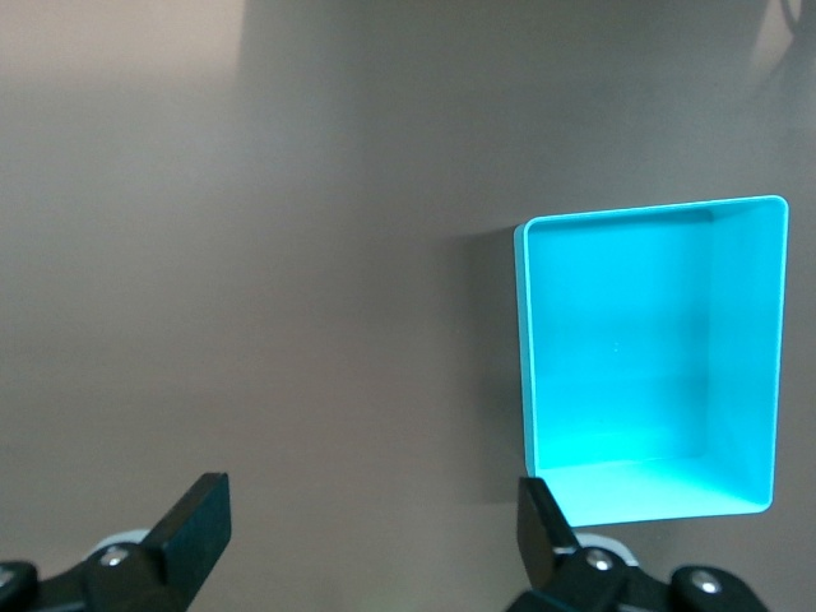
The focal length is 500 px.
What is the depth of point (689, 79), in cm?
51.8
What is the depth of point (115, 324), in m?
0.581
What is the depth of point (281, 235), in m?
0.557
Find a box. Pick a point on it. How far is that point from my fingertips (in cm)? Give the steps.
Where the fingertips would meet: at (378, 487), depth ≈ 16.4 cm
Box: at (524, 344), depth ≈ 54.0 cm
Forward = object depth − fingertip depth = 54.0 − 16.4 = 37.6 cm
Right of the fingertips ≈ 13.5 cm
Down from the fingertips ≈ -1.9 cm
Distance = √(forward² + right² + down²) = √(37.6² + 13.5² + (-1.9)²) = 40.0 cm
